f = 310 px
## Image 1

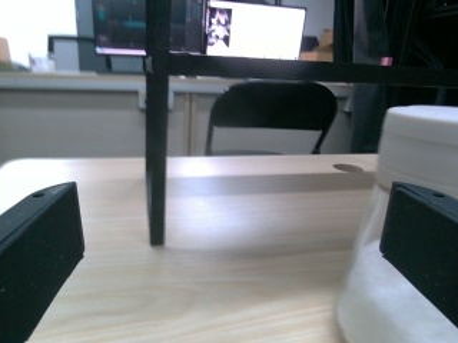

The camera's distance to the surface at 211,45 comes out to 1.80 m.
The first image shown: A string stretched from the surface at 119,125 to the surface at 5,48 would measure 2.61 m.
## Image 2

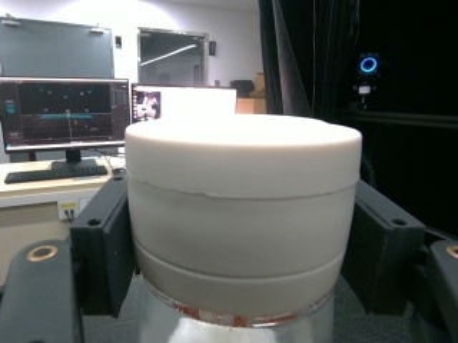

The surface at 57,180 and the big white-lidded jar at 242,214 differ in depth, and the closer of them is the big white-lidded jar at 242,214.
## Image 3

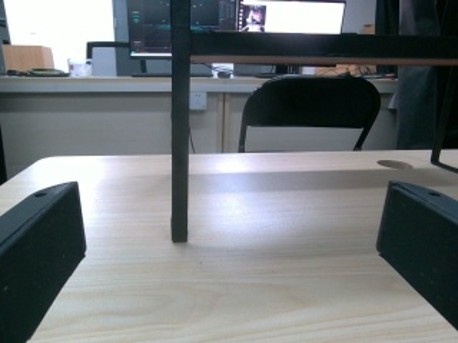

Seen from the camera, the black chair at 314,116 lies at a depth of 1.02 m.
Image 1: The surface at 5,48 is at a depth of 2.99 m.
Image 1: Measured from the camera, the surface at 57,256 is 0.08 m away.
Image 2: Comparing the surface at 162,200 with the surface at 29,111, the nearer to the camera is the surface at 162,200.
